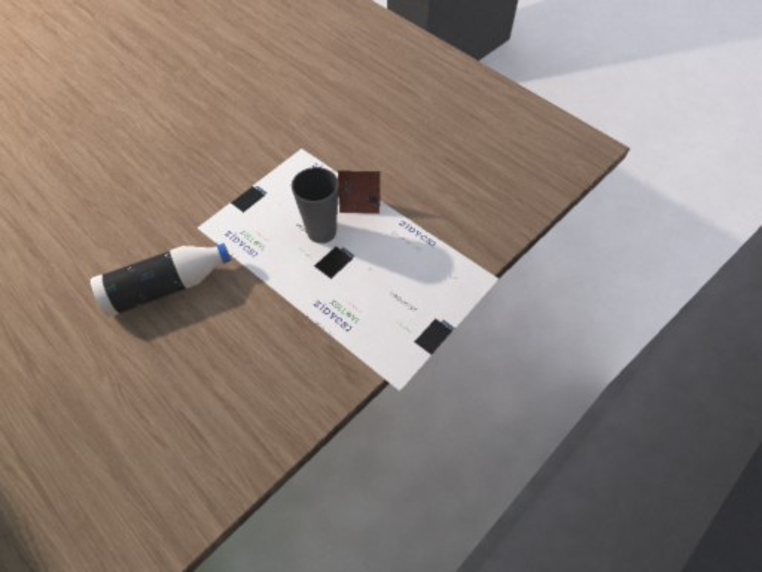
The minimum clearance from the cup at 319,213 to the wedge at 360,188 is 2.4 cm.
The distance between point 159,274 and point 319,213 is 24.6 cm.
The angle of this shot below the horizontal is 58 deg.
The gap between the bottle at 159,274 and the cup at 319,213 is 12.2 cm.
